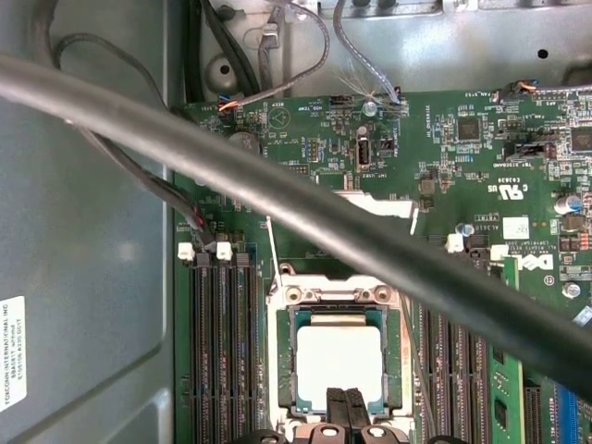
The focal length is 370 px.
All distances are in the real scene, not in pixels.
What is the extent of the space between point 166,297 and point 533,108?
221mm

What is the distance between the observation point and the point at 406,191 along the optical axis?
19.6cm

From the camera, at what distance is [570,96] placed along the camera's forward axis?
0.628 ft

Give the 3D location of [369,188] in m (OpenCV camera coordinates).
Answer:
(0.038, -0.020, 0.192)

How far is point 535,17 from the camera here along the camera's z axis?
0.208m

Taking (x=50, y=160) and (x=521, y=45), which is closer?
(x=50, y=160)

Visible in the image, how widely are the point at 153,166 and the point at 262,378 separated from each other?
0.418ft

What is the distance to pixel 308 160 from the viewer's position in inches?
7.93

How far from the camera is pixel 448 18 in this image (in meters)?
0.212

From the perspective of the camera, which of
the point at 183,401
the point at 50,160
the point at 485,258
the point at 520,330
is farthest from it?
the point at 183,401

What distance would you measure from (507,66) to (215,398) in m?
0.249

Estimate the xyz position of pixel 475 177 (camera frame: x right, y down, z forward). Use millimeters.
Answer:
(95, -26, 194)

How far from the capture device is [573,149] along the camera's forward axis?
0.190 m

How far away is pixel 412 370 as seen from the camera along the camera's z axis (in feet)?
0.628

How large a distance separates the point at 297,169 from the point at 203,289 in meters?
0.083

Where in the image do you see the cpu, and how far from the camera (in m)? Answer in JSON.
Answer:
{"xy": [338, 362], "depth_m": 0.186}

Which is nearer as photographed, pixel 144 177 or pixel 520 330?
pixel 520 330

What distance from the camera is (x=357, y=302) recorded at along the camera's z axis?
7.51 inches
